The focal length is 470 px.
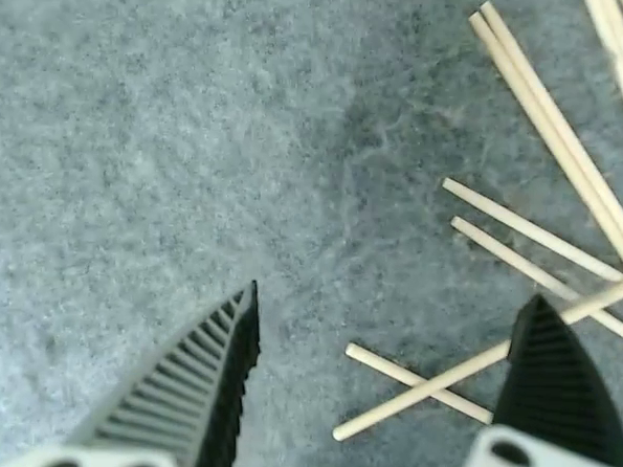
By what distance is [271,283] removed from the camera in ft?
0.665

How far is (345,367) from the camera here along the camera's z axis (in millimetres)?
208

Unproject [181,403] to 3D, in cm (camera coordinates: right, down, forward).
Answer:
(-2.4, 3.2, 8.7)

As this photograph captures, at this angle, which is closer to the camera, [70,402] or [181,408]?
[181,408]

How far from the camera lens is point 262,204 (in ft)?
0.650

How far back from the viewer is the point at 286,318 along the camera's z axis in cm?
20.5

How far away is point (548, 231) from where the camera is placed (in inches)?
7.75

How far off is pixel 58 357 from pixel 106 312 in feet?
0.098

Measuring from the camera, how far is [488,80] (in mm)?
189

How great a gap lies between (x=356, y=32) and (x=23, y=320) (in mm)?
185

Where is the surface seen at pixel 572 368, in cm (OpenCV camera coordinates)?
(5.2, 2.7, 9.4)

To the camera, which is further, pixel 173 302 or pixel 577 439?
pixel 173 302

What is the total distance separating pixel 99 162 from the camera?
0.645ft

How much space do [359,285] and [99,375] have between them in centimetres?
12.0

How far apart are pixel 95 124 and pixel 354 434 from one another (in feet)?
0.570

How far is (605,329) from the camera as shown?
0.204 meters

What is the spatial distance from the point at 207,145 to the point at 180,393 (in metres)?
0.126

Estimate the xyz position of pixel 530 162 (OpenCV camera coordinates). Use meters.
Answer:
(0.089, -0.029, 0.193)

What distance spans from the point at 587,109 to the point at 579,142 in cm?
1.3

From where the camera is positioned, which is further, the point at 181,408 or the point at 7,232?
the point at 7,232

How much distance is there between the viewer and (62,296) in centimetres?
20.3
